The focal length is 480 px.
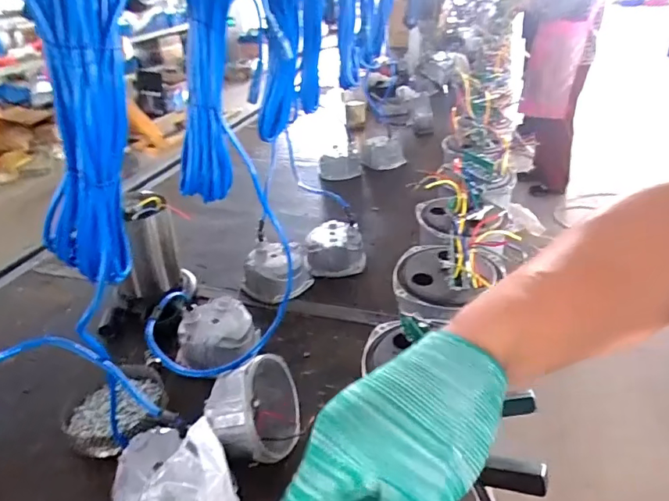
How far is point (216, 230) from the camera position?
126.7cm

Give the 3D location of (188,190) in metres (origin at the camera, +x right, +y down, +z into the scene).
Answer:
(-0.213, -0.087, 0.709)

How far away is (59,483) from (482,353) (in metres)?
0.722

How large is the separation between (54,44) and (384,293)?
0.751m

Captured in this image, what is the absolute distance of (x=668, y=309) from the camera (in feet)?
1.056

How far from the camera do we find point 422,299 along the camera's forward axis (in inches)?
22.51

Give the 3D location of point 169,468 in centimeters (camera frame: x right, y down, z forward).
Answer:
(-17.9, 23.7, 52.5)

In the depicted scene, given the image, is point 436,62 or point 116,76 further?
point 436,62

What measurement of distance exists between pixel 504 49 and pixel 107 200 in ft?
6.168

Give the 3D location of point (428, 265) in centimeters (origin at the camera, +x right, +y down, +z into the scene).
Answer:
(12.1, 2.0, 62.4)

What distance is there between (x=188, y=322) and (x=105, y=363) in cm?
22.6

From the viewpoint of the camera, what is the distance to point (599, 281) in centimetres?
30.9

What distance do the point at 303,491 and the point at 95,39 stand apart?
398 millimetres

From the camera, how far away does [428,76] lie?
2362 millimetres

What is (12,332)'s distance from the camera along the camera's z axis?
0.981 metres

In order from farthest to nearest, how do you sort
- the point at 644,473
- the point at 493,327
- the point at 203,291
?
1. the point at 644,473
2. the point at 203,291
3. the point at 493,327

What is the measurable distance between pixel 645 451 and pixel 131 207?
1445 millimetres

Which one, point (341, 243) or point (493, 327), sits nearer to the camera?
point (493, 327)

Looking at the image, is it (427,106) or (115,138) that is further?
(427,106)

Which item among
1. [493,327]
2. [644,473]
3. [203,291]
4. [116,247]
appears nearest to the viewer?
[493,327]

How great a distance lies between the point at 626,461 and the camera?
134.1 centimetres

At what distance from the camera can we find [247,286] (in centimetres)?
98.2

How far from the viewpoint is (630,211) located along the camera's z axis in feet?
1.094
